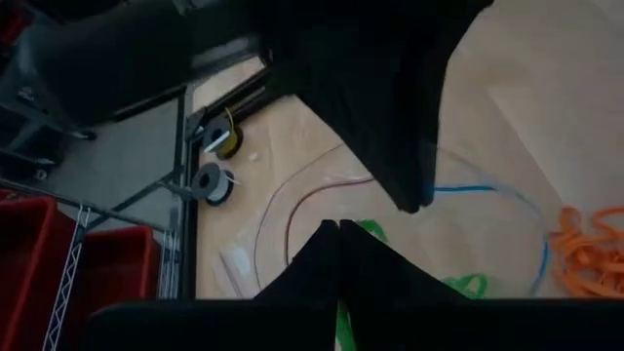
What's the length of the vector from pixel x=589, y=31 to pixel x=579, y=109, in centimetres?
10 cm
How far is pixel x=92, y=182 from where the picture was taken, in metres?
2.63 m
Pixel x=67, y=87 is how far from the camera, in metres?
0.07 m
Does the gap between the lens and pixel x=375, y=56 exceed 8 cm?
Yes
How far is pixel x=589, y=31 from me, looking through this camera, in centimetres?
33 cm
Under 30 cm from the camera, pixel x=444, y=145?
No
